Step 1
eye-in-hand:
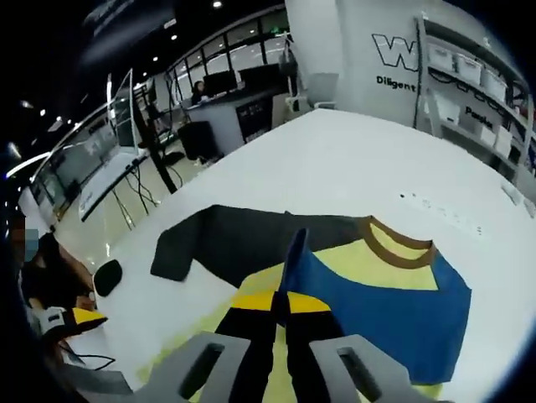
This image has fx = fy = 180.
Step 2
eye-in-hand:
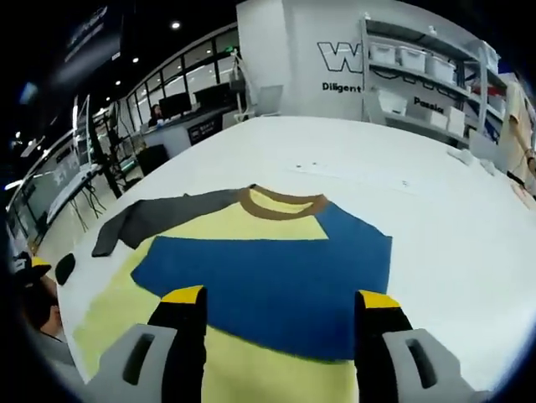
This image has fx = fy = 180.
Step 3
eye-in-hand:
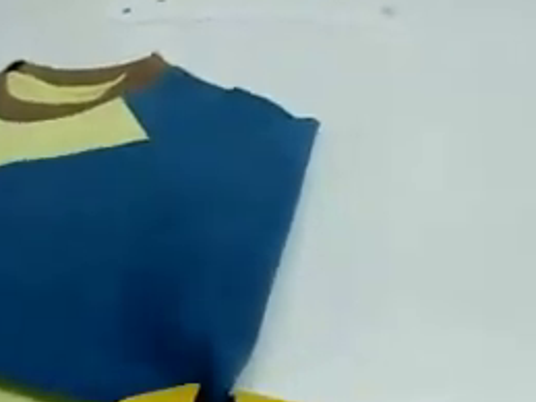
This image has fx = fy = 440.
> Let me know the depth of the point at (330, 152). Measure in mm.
208 millimetres.
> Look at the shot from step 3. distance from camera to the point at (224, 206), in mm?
177 millimetres.
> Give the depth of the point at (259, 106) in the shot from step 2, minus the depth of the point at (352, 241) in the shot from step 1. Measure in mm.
1712 millimetres.
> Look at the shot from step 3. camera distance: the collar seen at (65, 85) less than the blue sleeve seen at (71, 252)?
No.
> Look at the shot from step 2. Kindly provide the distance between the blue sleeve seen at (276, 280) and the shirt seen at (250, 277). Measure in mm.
27 millimetres.
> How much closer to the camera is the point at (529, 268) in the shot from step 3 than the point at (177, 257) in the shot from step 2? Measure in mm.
39 millimetres.
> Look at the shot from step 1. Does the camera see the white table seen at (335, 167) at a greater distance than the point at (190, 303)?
Yes.
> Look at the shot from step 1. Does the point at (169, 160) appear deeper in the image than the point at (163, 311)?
Yes.
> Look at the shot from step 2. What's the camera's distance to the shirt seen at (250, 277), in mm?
172 millimetres.
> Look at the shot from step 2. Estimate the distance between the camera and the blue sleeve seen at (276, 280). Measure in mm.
167 millimetres.
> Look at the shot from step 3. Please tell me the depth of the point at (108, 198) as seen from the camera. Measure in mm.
184 millimetres.
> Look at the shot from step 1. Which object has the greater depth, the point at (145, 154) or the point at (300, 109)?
The point at (300, 109).
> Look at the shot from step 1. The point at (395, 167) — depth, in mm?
373 millimetres.
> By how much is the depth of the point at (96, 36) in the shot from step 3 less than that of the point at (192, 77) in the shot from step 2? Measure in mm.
2377 millimetres.
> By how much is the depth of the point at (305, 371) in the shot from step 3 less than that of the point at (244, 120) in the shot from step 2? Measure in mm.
2020 millimetres.
